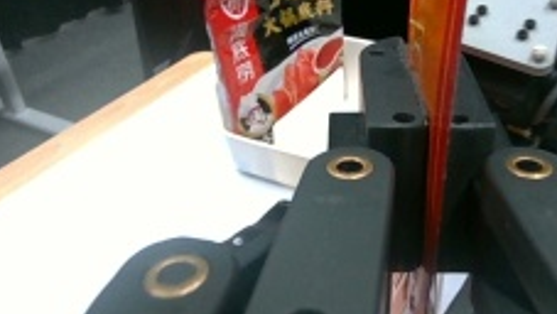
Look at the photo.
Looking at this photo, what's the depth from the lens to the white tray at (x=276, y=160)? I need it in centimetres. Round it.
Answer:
The white tray at (x=276, y=160) sits about 47 cm away.
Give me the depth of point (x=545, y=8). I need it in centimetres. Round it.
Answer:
Around 21 cm.
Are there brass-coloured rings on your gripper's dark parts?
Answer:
Yes, there are brass-coloured rings around the holes at its joints.
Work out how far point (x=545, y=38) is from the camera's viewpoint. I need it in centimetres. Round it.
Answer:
The camera is 20 cm from point (x=545, y=38).
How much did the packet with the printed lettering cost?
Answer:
Can't tell from the photo.
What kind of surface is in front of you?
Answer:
It's a white tabletop with a wood-coloured edge.
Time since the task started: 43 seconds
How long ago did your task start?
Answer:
43 seconds ago
